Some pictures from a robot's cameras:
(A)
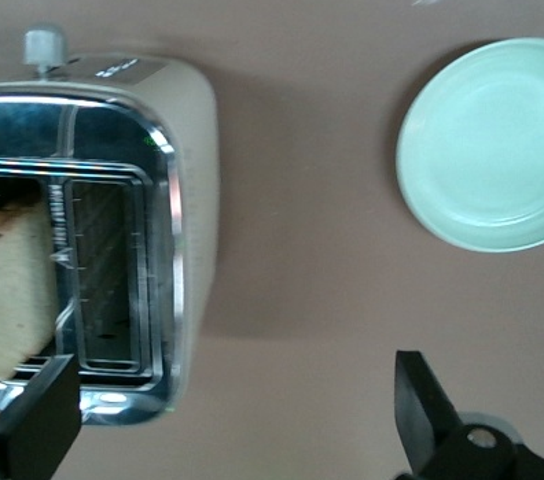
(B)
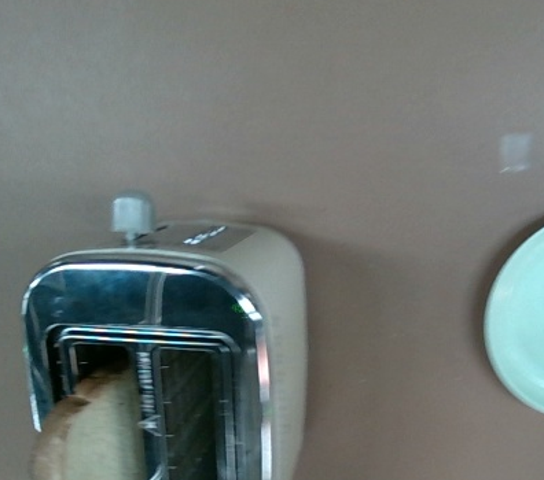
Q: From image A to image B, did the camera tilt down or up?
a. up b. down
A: a
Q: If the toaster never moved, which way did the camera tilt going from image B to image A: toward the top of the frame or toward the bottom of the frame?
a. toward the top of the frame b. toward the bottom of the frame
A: b
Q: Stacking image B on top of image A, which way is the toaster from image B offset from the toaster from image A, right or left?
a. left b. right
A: b
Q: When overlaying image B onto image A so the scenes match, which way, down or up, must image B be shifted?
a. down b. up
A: b
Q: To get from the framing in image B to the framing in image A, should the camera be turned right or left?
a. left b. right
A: b
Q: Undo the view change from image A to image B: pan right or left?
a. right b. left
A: a
